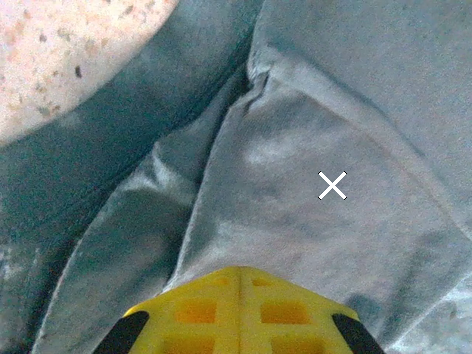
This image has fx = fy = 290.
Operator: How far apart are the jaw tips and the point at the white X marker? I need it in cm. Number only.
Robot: 6.8
